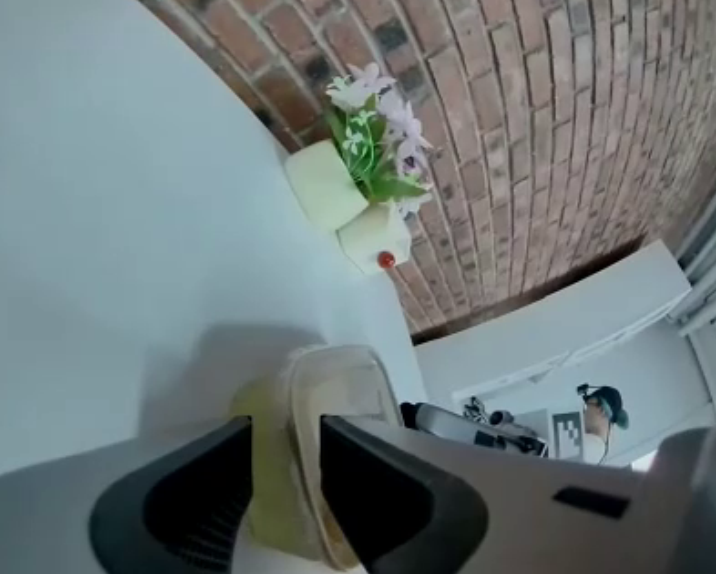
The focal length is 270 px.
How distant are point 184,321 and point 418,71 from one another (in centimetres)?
47.2

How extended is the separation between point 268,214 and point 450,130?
40.0 centimetres

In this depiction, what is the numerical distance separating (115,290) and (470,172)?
25.20 inches

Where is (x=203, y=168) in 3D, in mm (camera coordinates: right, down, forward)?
(-123, -99, 190)

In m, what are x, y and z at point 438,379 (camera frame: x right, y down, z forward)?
(0.345, 0.388, 1.147)

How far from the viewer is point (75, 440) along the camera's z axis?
58mm

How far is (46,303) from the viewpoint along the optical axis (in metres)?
0.063

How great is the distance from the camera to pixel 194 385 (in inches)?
4.67

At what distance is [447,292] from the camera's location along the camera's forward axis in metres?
1.013

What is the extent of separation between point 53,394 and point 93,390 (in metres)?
0.016

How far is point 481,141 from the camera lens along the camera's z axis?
505mm

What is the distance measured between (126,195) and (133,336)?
3.24 inches

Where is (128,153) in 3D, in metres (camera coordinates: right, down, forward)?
(-0.138, -0.085, 0.122)

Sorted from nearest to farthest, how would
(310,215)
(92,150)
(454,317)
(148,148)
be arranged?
(92,150) < (148,148) < (310,215) < (454,317)

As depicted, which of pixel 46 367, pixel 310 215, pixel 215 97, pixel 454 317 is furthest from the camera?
pixel 454 317

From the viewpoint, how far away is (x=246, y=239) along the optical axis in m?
0.213

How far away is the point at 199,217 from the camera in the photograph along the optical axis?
16.7 cm

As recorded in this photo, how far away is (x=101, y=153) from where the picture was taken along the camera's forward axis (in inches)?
4.06

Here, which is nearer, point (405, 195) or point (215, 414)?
point (215, 414)

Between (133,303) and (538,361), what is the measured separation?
1255 mm

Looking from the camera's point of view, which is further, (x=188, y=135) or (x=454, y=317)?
(x=454, y=317)

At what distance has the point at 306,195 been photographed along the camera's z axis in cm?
34.7

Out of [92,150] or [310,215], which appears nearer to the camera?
[92,150]
